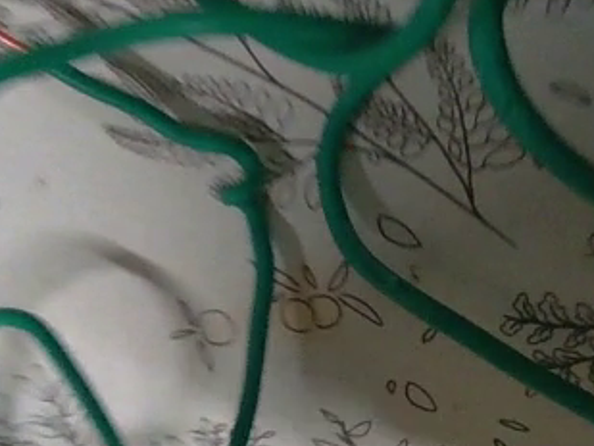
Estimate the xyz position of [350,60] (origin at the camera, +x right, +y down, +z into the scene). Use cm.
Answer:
(0.7, -2.1, 9.8)

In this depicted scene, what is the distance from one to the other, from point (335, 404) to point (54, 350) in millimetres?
45

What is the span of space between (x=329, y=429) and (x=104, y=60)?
0.206 ft

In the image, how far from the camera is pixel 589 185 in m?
0.10

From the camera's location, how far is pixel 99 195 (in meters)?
0.11

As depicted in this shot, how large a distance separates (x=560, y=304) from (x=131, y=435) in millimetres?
68

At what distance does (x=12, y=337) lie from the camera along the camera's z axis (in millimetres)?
121

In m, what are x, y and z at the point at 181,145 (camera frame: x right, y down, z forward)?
(-0.017, -0.011, 0.107)

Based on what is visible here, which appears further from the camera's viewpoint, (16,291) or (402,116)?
(16,291)

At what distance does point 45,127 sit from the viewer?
0.11 meters

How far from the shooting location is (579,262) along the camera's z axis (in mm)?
97

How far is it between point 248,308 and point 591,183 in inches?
1.91

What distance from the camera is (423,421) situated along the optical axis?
0.349 ft

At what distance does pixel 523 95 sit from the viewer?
94mm

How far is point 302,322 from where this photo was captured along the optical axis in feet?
0.35
